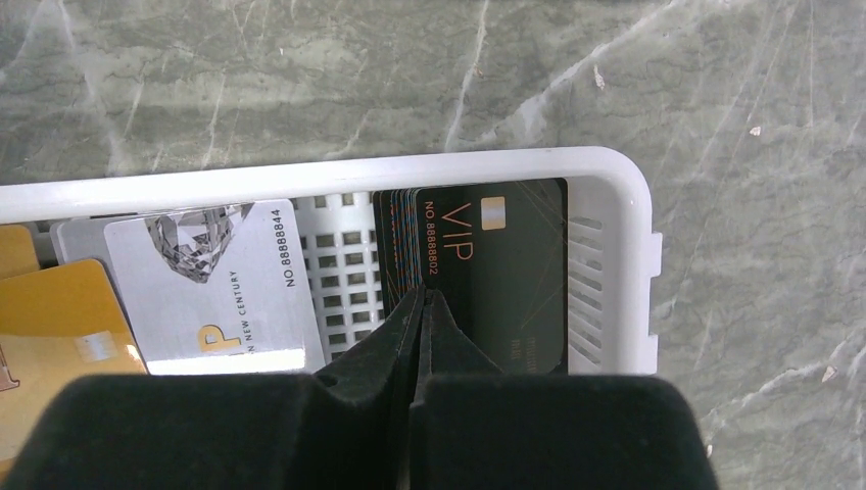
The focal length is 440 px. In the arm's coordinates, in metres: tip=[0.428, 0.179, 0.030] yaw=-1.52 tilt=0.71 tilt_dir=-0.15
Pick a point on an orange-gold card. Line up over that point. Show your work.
Orange-gold card: at (64, 329)
Going straight down, the gripper lands at: (417, 283)
Offset right in the picture ≈ -0.115 m
Offset up in the picture ≈ -0.007 m
Picture right, in the arm's axes = (cos(yaw), sin(yaw)) = (cos(-1.52), sin(-1.52)) = (0.051, -0.999)
Picture up, in the arm's axes = (-sin(yaw), cos(yaw)) = (0.999, 0.051)
Move = offset right · picture right + offset up · picture up = -0.115 · (0.051, -0.999) + (-0.007) · (0.999, 0.051) = (-0.013, 0.115) m
New position = tip + move = (0.428, 0.179) + (-0.013, 0.115) = (0.415, 0.294) m
Length of the move = √((-0.013)² + 0.115²) = 0.116 m
Lined up already (within 0.02 m)? 0.116 ≥ 0.02, so no
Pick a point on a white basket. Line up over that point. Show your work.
White basket: at (615, 244)
Going straight down, the gripper lands at: (417, 283)
Offset right in the picture ≈ 0.066 m
Offset up in the picture ≈ 0.018 m
Picture right, in the arm's axes = (cos(yaw), sin(yaw)) = (cos(-1.52), sin(-1.52)) = (0.051, -0.999)
Picture up, in the arm's axes = (-sin(yaw), cos(yaw)) = (0.999, 0.051)
Move = offset right · picture right + offset up · picture up = 0.066 · (0.051, -0.999) + 0.018 · (0.999, 0.051) = (0.021, -0.065) m
New position = tip + move = (0.428, 0.179) + (0.021, -0.065) = (0.449, 0.114) m
Length of the move = √(0.021² + (-0.065)²) = 0.068 m
Lined up already (within 0.02 m)? 0.068 ≥ 0.02, so no
